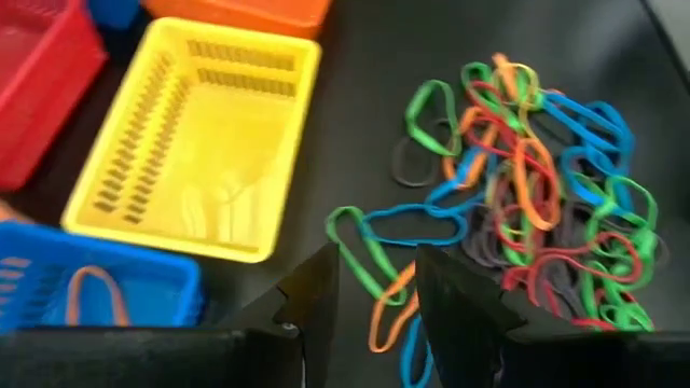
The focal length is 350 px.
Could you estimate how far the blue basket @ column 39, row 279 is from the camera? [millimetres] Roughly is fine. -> 208 mm
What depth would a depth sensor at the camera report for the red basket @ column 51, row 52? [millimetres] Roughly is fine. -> 228 mm
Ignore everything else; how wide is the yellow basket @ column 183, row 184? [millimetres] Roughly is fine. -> 116 mm
